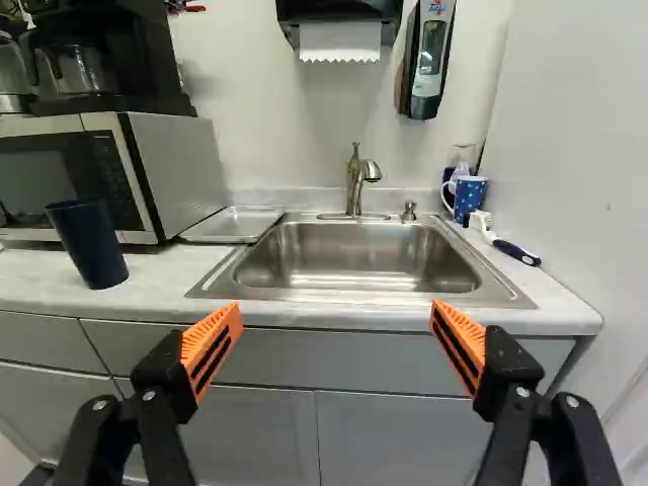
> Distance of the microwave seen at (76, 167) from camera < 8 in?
No.
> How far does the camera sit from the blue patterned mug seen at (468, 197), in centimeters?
71.8 cm.
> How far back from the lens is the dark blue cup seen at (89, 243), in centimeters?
41.9 cm.
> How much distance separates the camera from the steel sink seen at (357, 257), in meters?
0.783 m.
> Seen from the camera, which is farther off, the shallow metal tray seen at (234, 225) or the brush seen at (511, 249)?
The shallow metal tray.
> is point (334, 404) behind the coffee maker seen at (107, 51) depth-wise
No.
